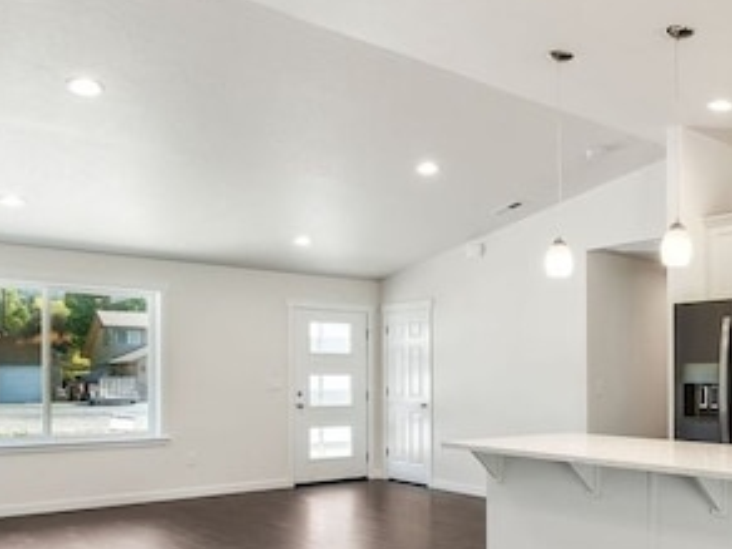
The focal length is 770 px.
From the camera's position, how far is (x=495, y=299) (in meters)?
7.57

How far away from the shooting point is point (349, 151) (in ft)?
18.4

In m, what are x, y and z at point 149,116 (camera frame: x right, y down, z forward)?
(-1.22, -0.89, 5.01)

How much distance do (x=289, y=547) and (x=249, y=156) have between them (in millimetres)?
2768

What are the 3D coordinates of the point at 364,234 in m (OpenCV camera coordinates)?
(0.03, -0.36, 7.59)

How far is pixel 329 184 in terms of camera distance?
6196 millimetres

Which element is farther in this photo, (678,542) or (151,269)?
(151,269)

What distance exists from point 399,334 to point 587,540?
5.71 m

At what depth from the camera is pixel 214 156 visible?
5654 millimetres

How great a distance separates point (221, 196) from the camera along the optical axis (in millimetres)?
6426

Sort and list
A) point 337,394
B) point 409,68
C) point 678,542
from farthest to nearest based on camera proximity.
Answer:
1. point 337,394
2. point 409,68
3. point 678,542

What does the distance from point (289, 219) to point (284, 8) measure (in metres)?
3.54

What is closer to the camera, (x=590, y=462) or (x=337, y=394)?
(x=590, y=462)

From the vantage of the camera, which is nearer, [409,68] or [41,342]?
[409,68]

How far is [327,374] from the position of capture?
9.07 m

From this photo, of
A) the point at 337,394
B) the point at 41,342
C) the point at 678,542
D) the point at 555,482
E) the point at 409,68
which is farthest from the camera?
the point at 337,394

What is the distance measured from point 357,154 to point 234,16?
6.04 ft

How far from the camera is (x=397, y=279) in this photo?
9.19 m

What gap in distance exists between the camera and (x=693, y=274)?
4903 mm

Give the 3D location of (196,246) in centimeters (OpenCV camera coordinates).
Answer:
(-153, -22, 781)

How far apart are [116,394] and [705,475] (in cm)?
650

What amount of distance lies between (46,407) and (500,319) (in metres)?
4.27

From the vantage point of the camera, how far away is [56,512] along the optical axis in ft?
24.2
